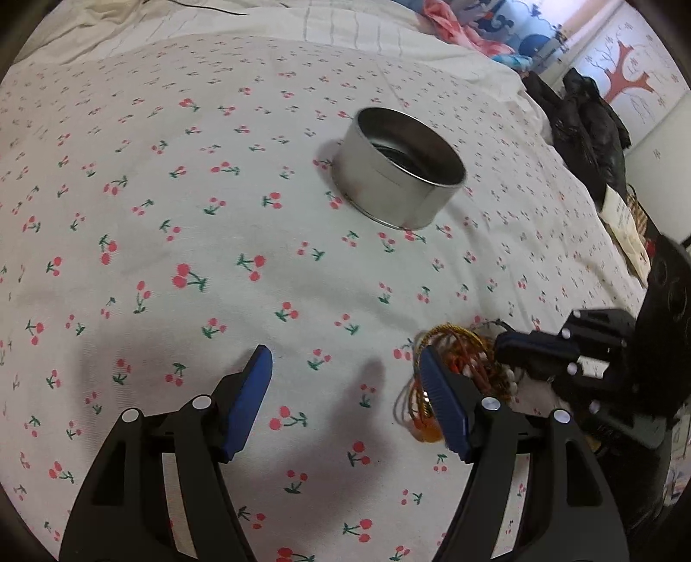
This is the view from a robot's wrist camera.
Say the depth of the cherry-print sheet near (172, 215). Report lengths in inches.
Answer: 5.0
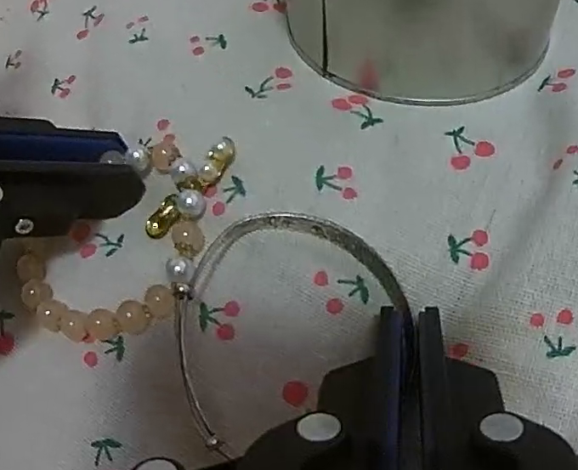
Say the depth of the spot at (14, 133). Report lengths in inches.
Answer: 5.0
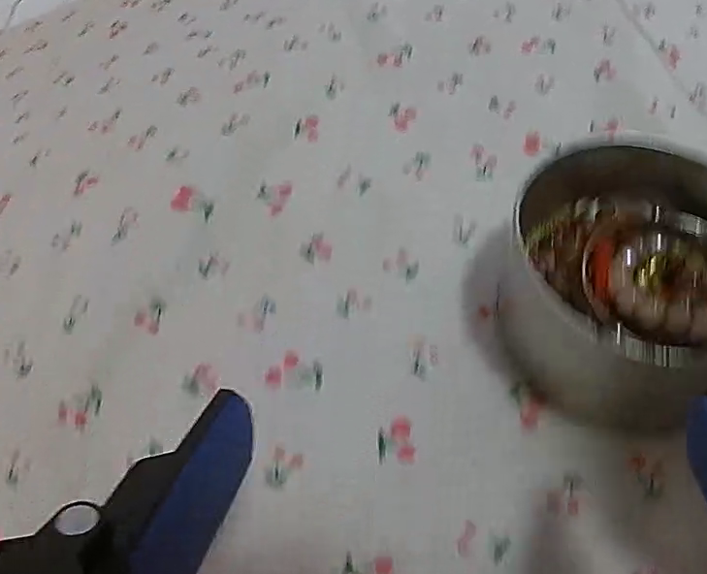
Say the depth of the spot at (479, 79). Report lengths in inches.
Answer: 11.2
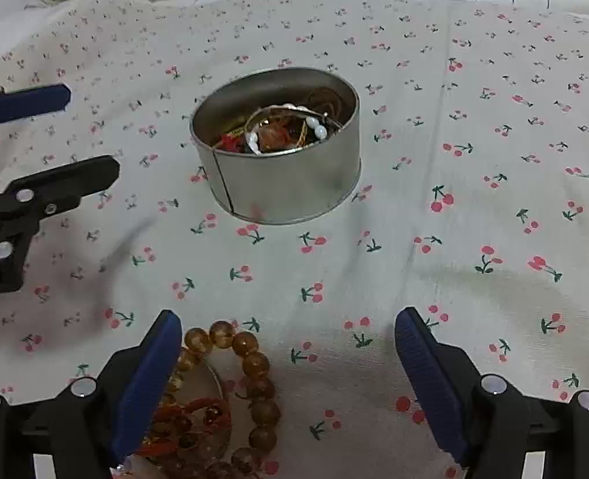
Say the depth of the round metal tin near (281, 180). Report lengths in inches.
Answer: 6.8
